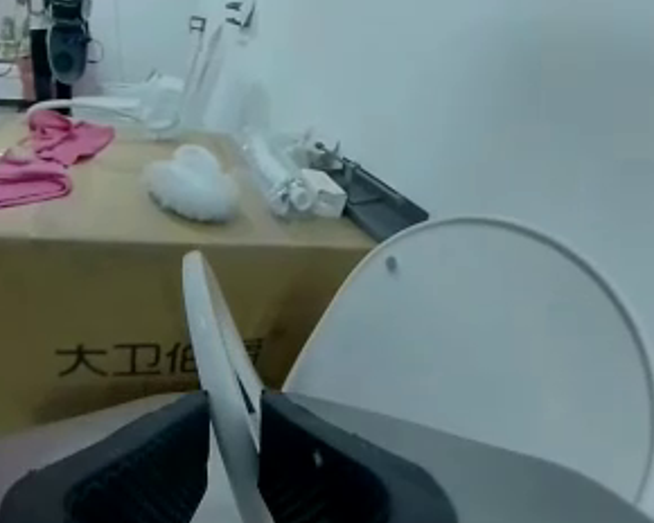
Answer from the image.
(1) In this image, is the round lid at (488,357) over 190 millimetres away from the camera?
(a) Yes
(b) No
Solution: (a)
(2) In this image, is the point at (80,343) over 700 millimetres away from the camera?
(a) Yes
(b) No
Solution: (b)
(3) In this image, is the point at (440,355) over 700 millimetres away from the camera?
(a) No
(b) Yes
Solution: (a)
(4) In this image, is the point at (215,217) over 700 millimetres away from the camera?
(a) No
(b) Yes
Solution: (a)
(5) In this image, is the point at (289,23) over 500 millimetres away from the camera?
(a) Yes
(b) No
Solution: (a)
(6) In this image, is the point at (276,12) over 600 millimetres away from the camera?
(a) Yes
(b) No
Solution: (a)
